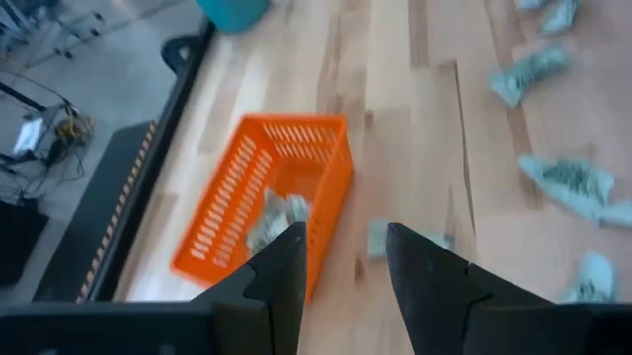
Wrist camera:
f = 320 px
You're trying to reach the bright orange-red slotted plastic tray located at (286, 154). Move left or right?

I'd say left.

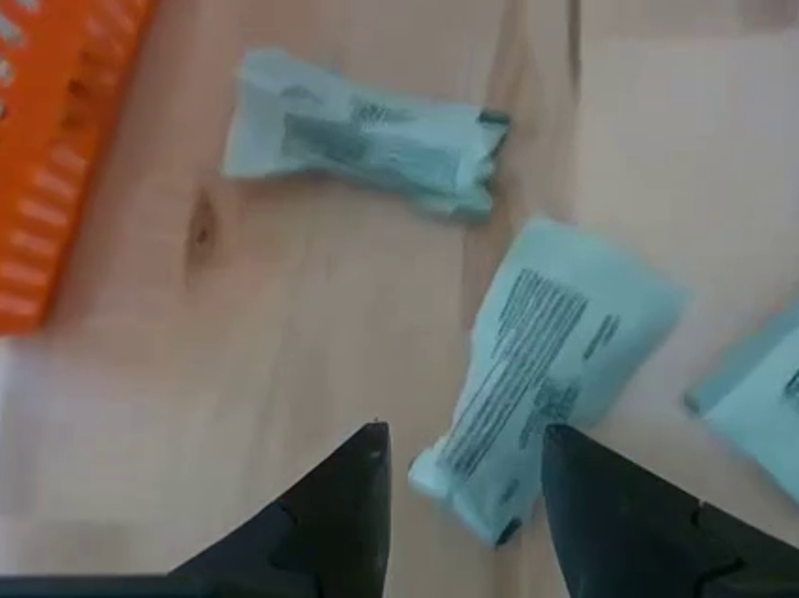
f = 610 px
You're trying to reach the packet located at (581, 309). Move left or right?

I'd say right.

